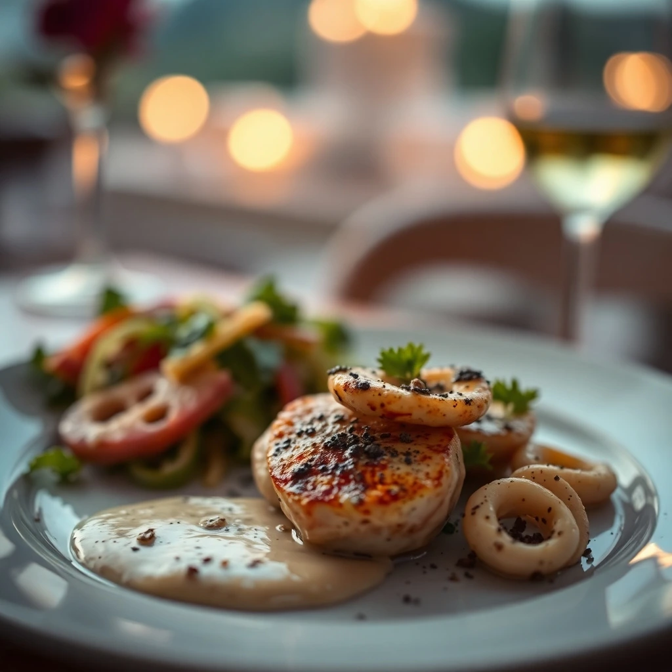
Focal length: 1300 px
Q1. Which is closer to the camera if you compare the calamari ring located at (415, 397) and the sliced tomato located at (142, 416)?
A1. It looks like the calamari ring is nearer.

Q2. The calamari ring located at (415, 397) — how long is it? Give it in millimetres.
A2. Around 47 mm long.

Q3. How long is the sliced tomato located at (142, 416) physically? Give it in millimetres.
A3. 64 mm, roughly.

